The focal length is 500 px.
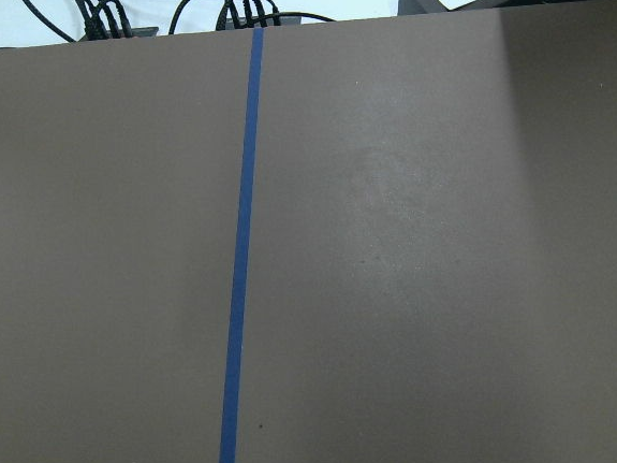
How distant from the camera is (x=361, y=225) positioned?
371 millimetres

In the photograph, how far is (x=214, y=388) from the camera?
332 millimetres

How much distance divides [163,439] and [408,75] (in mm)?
339

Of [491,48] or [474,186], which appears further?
[491,48]

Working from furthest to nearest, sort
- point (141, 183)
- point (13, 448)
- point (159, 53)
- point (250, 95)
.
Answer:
point (159, 53)
point (250, 95)
point (141, 183)
point (13, 448)

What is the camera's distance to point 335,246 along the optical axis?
1.202ft

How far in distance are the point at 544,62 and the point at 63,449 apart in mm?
467

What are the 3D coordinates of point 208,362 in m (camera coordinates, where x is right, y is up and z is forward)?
(-0.069, -0.090, 0.340)

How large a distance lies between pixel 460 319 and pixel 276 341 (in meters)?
0.126

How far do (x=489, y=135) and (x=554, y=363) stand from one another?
0.177m

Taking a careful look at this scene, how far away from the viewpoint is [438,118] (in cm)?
40.3

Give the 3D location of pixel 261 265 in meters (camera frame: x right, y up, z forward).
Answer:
(-0.035, -0.025, 0.365)

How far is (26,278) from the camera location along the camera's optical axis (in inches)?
14.92

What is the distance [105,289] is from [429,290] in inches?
9.35

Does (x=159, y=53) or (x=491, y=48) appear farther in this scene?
(x=159, y=53)

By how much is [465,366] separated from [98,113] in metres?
0.366

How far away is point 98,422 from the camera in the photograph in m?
0.330

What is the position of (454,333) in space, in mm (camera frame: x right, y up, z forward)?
(98, -68, 332)

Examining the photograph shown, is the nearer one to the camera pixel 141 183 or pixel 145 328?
pixel 145 328

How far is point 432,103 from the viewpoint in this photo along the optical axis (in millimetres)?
409

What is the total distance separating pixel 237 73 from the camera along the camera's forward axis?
0.442 metres

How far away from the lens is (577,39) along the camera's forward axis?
0.421 metres

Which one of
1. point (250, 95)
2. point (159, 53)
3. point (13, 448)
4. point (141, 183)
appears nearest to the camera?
point (13, 448)
